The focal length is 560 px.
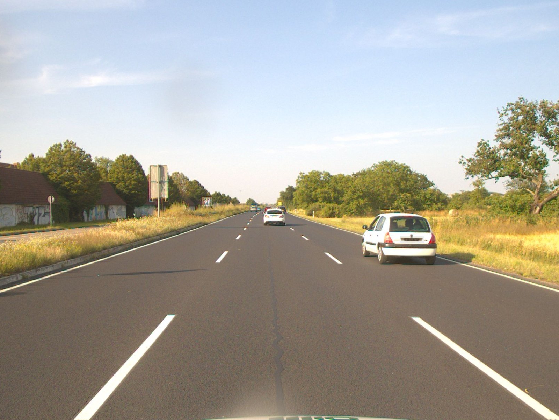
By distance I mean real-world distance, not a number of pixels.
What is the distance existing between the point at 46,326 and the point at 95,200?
75440 mm

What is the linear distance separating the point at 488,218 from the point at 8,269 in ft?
102

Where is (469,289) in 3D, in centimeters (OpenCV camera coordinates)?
(369, 148, 1097)

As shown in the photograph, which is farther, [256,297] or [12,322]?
[256,297]

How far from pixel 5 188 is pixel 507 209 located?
51154mm

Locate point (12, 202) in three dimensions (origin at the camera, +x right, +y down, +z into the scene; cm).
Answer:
(-2867, -72, 6075)

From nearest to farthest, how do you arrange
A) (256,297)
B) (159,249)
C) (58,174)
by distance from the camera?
1. (256,297)
2. (159,249)
3. (58,174)

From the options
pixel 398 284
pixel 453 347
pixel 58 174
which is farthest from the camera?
pixel 58 174

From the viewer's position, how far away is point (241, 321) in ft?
25.6

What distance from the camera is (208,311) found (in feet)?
28.0

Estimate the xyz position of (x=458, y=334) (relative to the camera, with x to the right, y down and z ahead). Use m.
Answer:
(2.25, 1.49, 7.08)

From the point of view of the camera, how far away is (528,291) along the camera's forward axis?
35.2ft

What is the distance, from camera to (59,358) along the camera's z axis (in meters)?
5.78

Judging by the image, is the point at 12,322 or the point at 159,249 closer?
the point at 12,322

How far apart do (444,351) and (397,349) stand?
510 millimetres

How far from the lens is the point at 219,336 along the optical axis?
681 centimetres

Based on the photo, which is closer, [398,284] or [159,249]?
[398,284]

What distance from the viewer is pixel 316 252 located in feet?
64.9

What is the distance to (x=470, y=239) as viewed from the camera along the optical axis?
27.1 m

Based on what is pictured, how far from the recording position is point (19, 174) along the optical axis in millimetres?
68693

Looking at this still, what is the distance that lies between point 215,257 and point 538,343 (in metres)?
12.3

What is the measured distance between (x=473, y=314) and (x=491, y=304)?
111cm

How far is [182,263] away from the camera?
1590 cm
